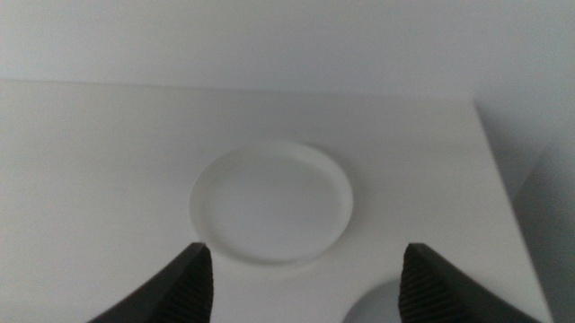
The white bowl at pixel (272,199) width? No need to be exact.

18 cm

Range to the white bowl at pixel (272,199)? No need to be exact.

47 cm

